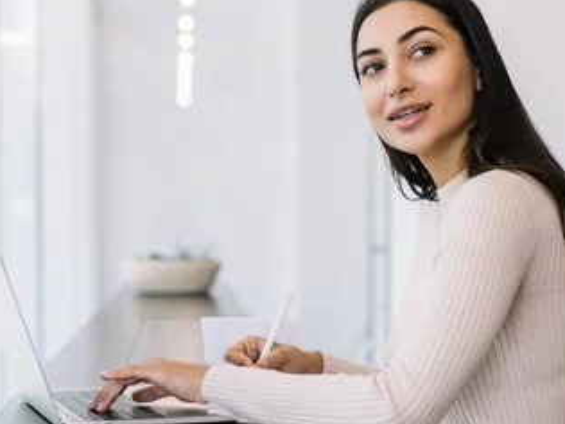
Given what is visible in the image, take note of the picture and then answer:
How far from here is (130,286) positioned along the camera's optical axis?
4032mm

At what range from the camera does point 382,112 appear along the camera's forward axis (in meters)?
1.57

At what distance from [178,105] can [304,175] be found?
592mm

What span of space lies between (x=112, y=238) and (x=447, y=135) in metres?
3.43

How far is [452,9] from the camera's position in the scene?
1.54 meters

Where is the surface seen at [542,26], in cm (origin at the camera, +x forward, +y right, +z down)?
(359, 79, -57)

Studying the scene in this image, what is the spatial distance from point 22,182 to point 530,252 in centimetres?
315

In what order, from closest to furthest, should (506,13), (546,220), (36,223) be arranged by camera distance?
(546,220)
(506,13)
(36,223)

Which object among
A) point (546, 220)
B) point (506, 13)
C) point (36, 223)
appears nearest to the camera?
point (546, 220)

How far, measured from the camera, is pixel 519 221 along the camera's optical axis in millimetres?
1342

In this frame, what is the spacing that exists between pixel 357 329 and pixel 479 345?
11.8 ft

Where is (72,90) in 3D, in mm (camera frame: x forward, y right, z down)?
(4831, -847, -489)

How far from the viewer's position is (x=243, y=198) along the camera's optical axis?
16.1ft

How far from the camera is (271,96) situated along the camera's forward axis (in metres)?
4.92

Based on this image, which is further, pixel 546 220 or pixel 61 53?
pixel 61 53

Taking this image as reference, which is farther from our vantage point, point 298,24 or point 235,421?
point 298,24

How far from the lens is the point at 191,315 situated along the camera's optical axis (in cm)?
306

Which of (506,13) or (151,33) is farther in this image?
(151,33)

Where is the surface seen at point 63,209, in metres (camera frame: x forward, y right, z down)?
(4.81, -0.88, -0.01)

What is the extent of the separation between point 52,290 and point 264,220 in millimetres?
903

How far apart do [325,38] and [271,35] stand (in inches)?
8.9

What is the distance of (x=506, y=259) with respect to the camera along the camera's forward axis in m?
1.32

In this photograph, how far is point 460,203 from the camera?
4.44 feet
